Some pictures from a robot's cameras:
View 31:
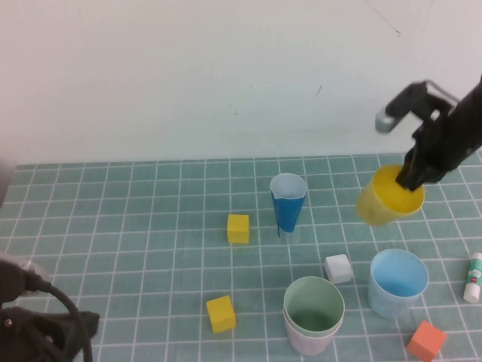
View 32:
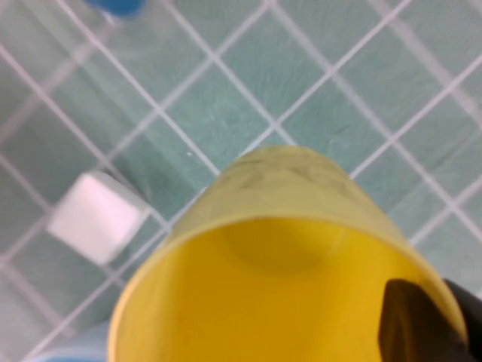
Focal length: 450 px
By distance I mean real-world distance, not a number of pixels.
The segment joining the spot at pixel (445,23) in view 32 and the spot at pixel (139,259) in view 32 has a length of 24.0 centimeters.
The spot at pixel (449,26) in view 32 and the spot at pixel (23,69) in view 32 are 26.4 centimeters apart.
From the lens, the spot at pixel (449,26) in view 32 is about 28.3 centimeters away.
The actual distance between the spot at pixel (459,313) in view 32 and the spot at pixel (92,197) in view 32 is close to 20.2 centimeters.
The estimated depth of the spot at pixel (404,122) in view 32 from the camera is 28.6 centimeters.
